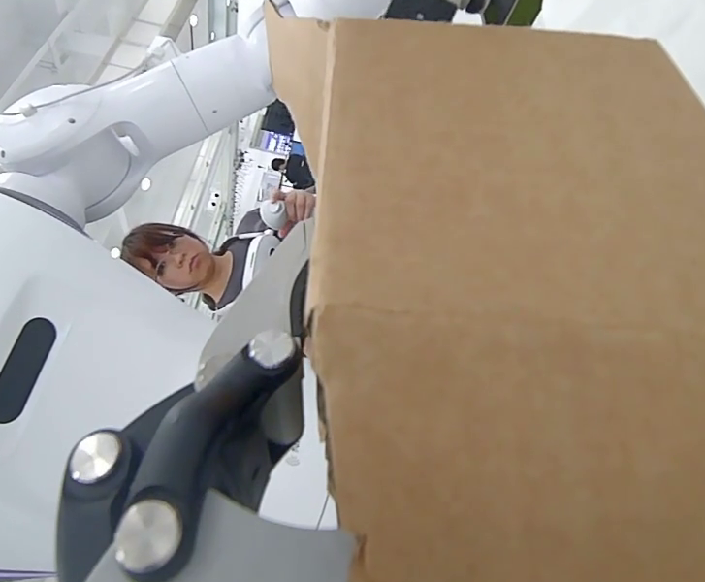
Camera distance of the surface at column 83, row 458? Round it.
7 cm
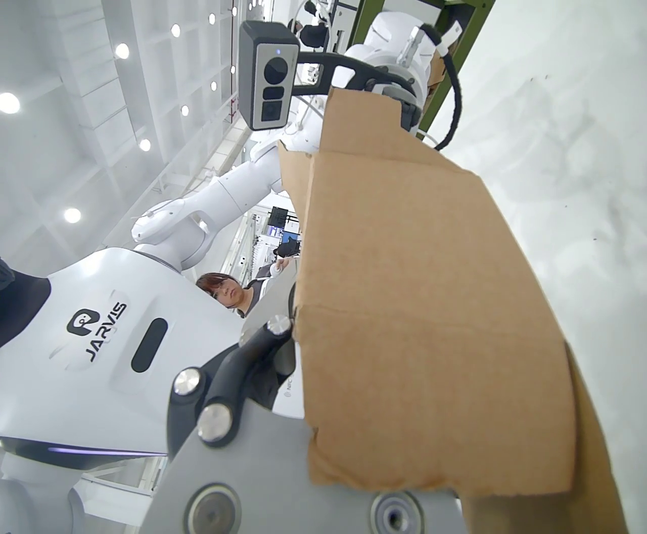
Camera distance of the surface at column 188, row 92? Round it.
494 cm
